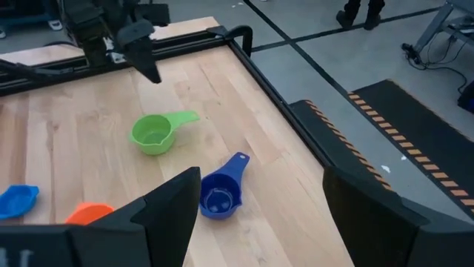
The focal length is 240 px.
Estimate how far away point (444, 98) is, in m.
1.832
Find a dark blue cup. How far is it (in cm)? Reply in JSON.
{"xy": [221, 191], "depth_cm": 42.8}
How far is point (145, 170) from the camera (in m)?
0.464
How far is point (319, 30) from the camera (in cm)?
238.6
